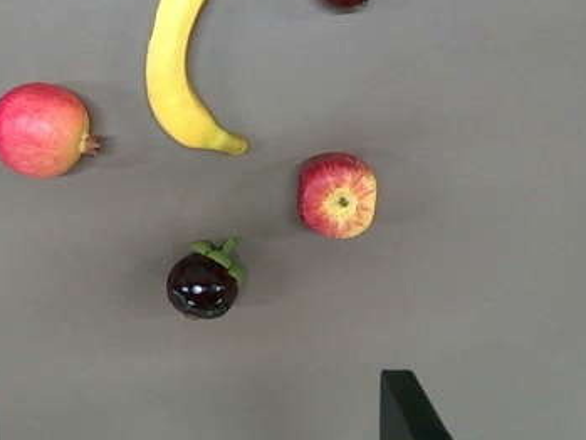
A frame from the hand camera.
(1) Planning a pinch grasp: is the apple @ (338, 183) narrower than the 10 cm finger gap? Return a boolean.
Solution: true
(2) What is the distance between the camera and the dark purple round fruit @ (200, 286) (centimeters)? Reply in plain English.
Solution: Roughly 54.3 cm from the viewpoint.
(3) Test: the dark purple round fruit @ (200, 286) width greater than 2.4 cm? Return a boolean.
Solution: true
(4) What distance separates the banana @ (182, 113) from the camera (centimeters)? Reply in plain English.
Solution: The camera is 52.9 cm from the banana @ (182, 113).
